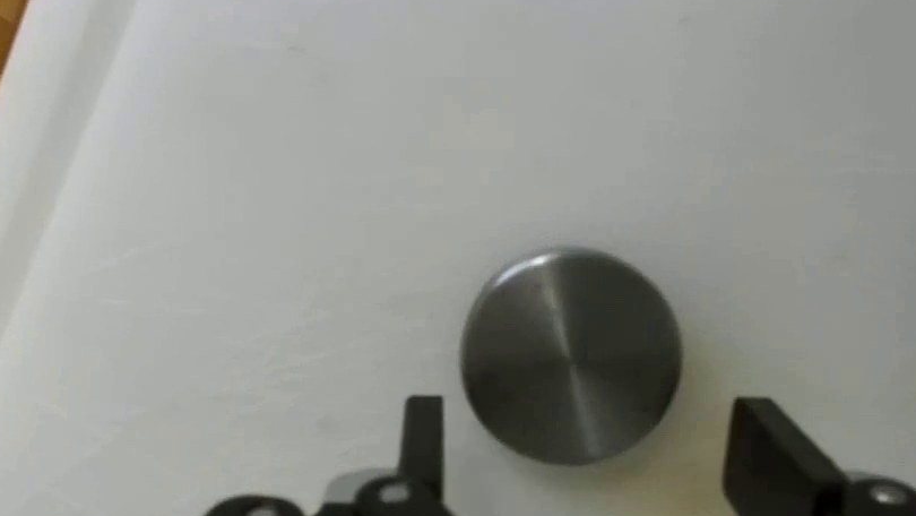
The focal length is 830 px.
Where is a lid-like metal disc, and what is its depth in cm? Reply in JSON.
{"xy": [572, 358], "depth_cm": 16.5}
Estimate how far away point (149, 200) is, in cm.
18.2
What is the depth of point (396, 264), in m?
0.179
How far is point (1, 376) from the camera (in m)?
0.196
